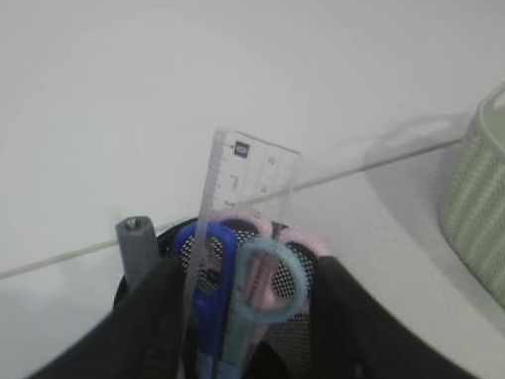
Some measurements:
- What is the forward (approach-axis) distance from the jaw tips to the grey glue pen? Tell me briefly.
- 30 mm along the approach axis.
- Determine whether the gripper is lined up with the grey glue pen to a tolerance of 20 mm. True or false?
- False.
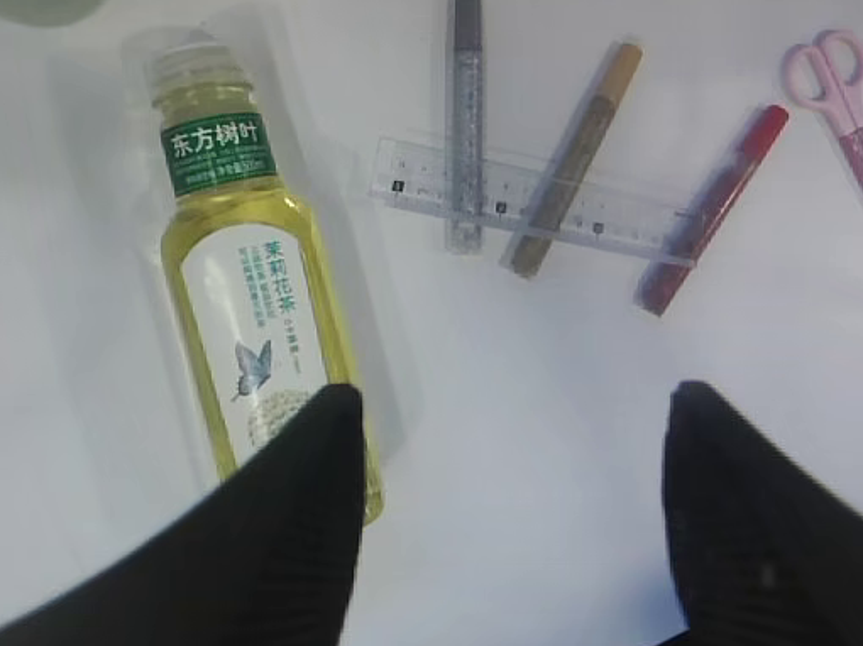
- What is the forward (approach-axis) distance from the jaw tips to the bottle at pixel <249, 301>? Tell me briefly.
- 186 mm along the approach axis.
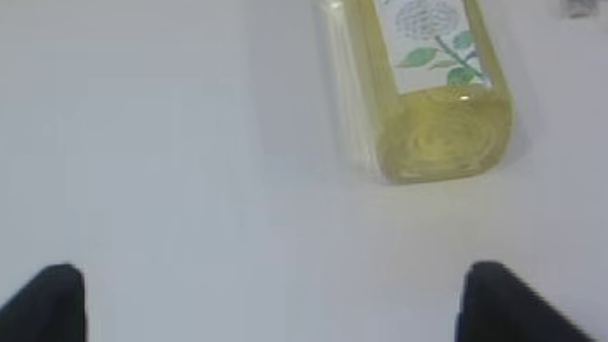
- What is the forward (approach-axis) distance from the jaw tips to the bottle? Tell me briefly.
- 269 mm along the approach axis.
